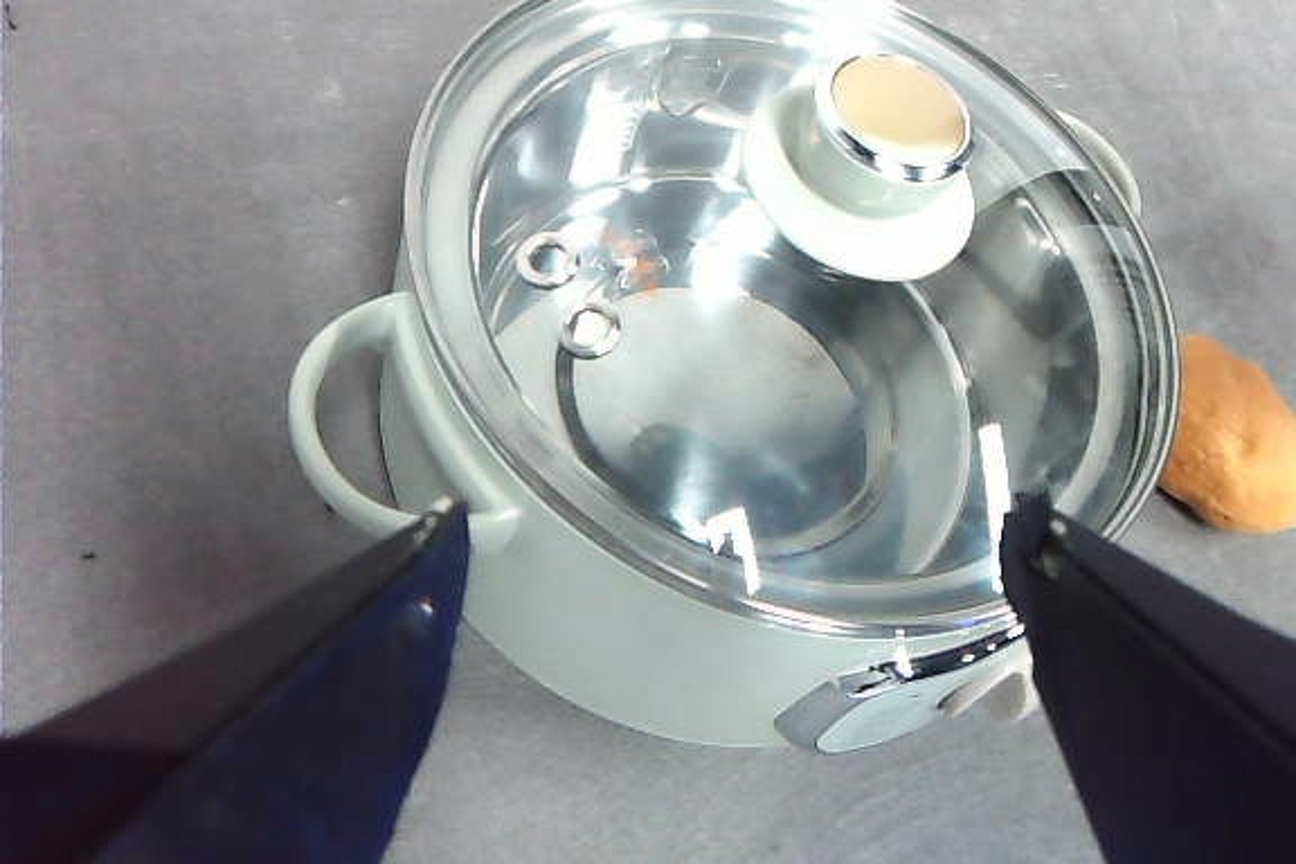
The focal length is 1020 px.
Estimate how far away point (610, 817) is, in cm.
33.9
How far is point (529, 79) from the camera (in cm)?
32.3
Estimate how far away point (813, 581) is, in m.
0.253
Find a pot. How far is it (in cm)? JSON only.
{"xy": [606, 640], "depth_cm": 27.5}
